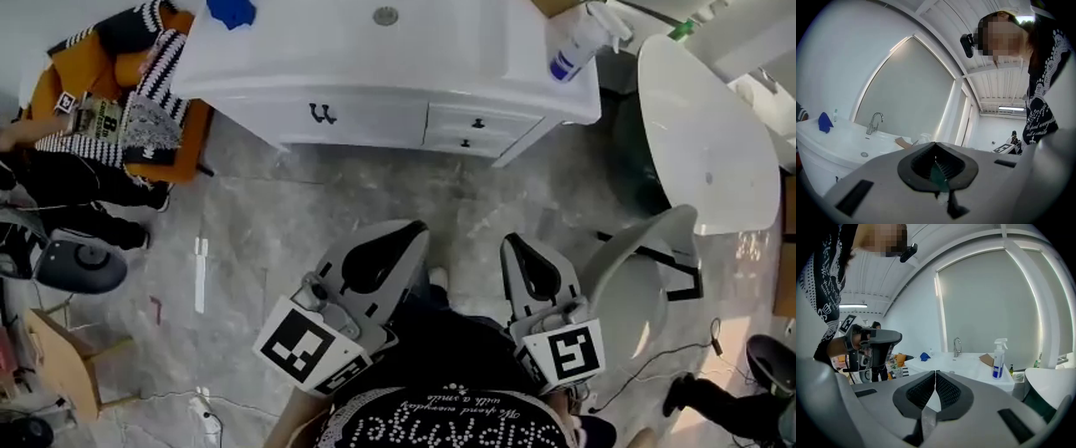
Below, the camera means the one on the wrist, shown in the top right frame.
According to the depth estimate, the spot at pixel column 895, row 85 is 2.8 feet from the camera.
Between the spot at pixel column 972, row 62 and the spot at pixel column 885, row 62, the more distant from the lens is the spot at pixel column 972, row 62.
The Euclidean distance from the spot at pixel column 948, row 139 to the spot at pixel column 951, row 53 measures 6.8 feet.
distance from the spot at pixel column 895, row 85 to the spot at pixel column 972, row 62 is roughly 6.4 feet
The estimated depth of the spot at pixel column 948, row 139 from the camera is 5.1 feet.
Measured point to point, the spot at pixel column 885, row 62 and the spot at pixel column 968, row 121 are 11.2 feet apart.
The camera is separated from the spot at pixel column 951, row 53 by 4.0 feet.
